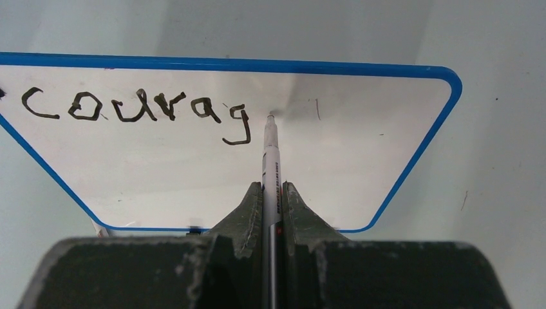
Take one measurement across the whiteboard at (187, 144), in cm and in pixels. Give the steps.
Real span ≈ 30.2 cm
Edges: (17, 139), (423, 151)
Apparent span = √((423 - 17)² + (151 - 139)²) = 406 px
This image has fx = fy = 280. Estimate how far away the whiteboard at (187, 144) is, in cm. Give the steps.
Depth = focal length · real span / apparent span = 280 · 30.2 / 406 = 20.8 cm
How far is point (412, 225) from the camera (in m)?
0.34
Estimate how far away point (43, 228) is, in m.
0.33
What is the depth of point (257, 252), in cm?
8.1
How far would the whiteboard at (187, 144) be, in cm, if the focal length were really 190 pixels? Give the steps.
Depth = focal length · real span / apparent span = 190 · 30.2 / 406 = 14.1 cm
